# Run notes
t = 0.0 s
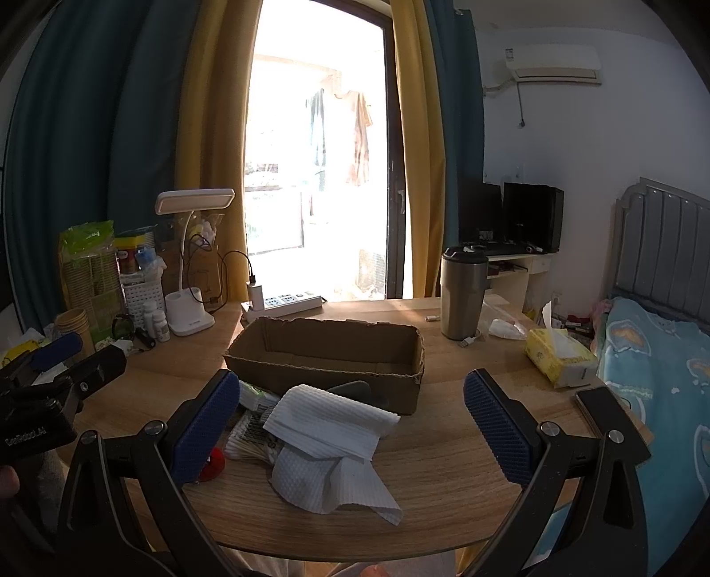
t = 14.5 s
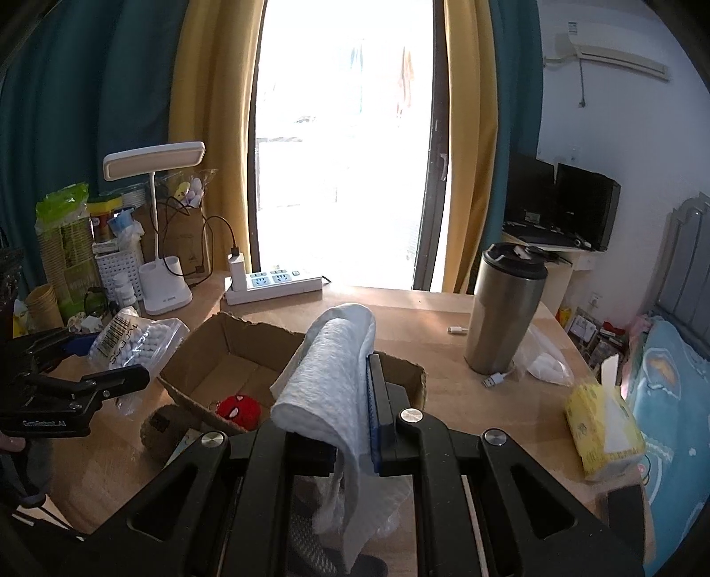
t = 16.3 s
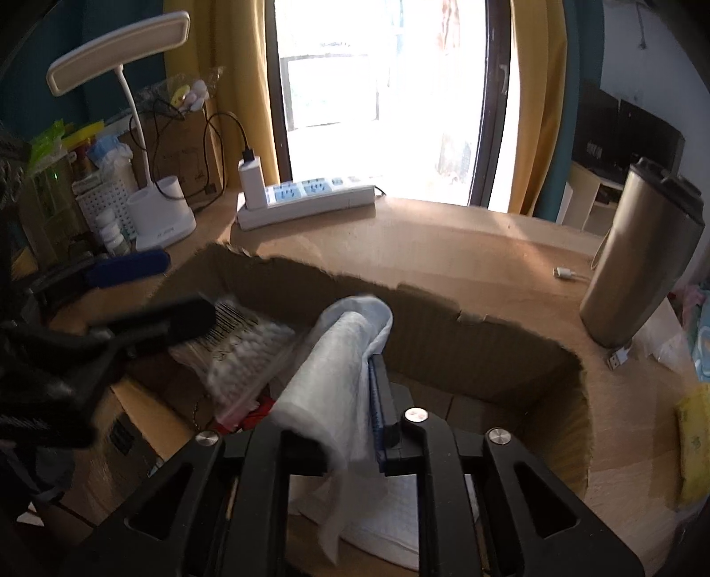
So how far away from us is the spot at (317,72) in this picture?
82.3 centimeters
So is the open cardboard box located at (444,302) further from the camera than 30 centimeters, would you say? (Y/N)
N
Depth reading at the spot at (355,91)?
88.4 centimeters
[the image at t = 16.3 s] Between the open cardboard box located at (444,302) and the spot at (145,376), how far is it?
20.4 centimeters
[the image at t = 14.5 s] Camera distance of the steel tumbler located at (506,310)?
27.7 centimeters
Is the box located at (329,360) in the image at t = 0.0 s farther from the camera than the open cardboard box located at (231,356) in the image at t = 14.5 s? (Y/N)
Y
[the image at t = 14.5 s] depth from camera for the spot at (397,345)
39.1 centimeters
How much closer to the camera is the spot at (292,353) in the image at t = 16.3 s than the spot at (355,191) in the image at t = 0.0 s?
124.5 centimeters
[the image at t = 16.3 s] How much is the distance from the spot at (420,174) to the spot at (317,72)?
63.8 centimeters
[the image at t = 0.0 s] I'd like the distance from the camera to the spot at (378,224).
146.9 centimeters
